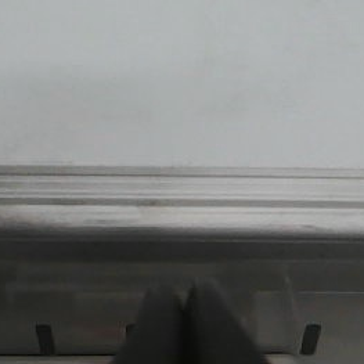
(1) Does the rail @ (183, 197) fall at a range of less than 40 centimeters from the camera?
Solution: Yes
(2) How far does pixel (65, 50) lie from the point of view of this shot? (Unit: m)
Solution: 0.197 meters
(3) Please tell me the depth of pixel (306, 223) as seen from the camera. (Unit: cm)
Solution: 19.3 centimeters
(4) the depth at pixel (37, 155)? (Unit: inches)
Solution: 7.8 inches
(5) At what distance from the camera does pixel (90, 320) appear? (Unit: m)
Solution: 0.309 meters
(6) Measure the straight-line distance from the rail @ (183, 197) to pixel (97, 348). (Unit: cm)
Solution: 15.8 centimeters
